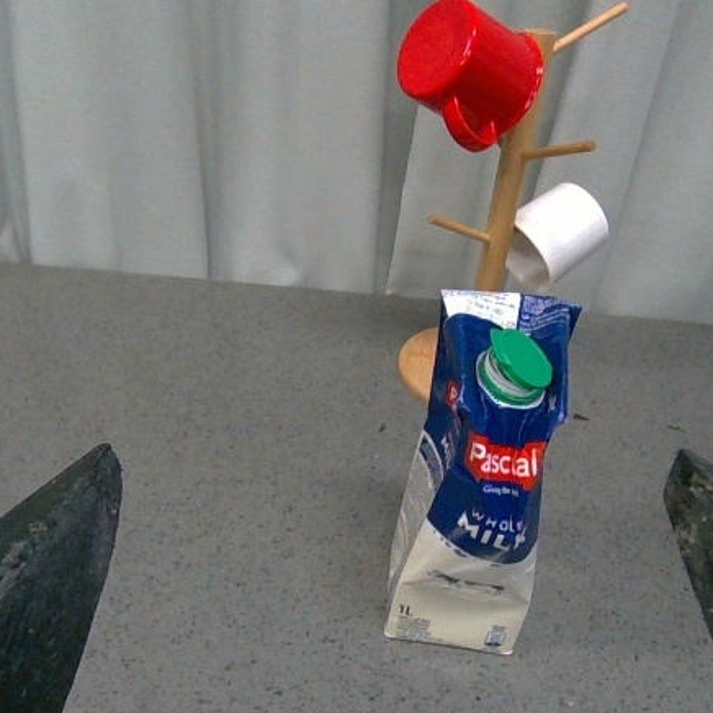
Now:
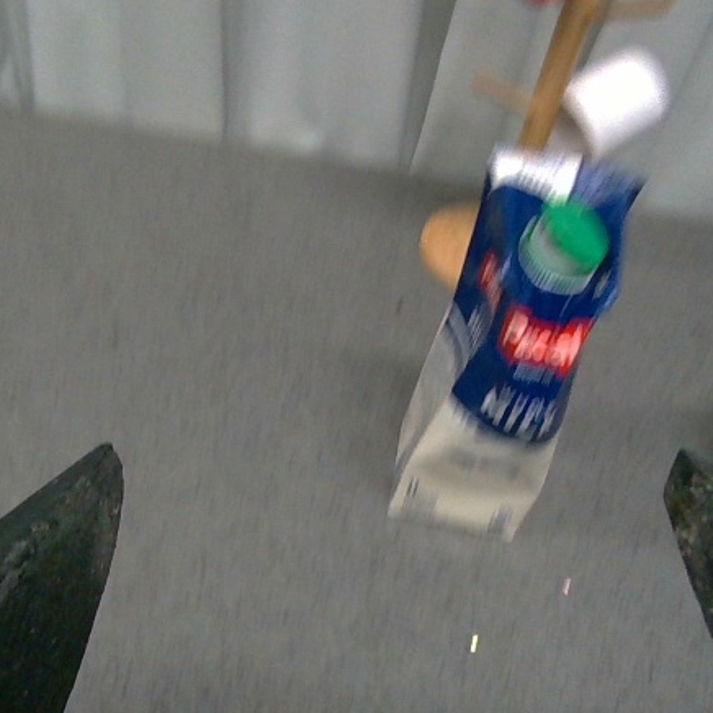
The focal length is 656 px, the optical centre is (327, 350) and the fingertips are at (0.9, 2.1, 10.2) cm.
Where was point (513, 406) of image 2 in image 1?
[486, 524]
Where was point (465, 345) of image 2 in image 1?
[438, 467]
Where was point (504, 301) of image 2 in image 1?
[465, 427]
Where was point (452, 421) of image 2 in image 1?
[433, 539]
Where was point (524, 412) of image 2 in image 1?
[496, 531]
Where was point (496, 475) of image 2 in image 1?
[483, 592]
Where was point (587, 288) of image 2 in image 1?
[538, 411]
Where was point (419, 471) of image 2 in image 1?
[410, 591]
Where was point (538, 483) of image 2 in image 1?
[526, 598]
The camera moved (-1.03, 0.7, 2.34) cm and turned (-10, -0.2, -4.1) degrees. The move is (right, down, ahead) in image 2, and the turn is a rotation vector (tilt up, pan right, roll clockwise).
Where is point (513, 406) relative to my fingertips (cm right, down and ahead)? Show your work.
Same point in image 1: (486, 524)
Lens distortion: small
Without the rotation = (486, 524) rotated by (10, 0.2, 4.1) degrees = (475, 416)
Disparity in x = 475 - 513 = -38 px
Pixels from centre = 475 - 327 = 148 px
Depth = (focal length · move right - pixels from centre · move ahead) / disparity = (656 · (-1.03) - 148 · 2.34) / (-38) = (-675.68 - 346.32) / (-38) = -1022 / (-38) = 26.9 cm
Right of the camera = (x - centre x) · depth / focal length = (513 - 327) · 26.9 / 656 = 7.6 cm
Down from the camera = (y - centre y) · depth / focal length = (406 - 350) · 26.9 / 656 = 2.3 cm
From the fingertips = (right, down, depth) - fingertips = (7.6, 2.3, 26.9) - (0.9, 2.1, 10.2) = (6.7, 0.2, 16.7) cm
Between the fingers? no
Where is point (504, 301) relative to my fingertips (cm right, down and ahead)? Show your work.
Same point in image 1: (465, 427)
Lens distortion: small
Without the rotation = (465, 427) rotated by (10, 0.2, 4.1) degrees = (465, 322)
Disparity in x = 465 - 504 = -39 px
Pixels from centre = 465 - 327 = 138 px
Depth = (focal length · move right - pixels from centre · move ahead) / disparity = (656 · (-1.03) - 138 · 2.34) / (-39) = (-675.68 - 322.92) / (-39) = -998.6 / (-39) = 25.6 cm
Right of the camera = (x - centre x) · depth / focal length = (504 - 327) · 25.6 / 656 = 6.9 cm
Down from the camera = (y - centre y) · depth / focal length = (301 - 350) · 25.6 / 656 = -1.9 cm
From the fingertips = (right, down, depth) - fingertips = (6.9, -1.9, 25.6) - (0.9, 2.1, 10.2) = (6.0, -4.0, 15.4) cm
Between the fingers? no
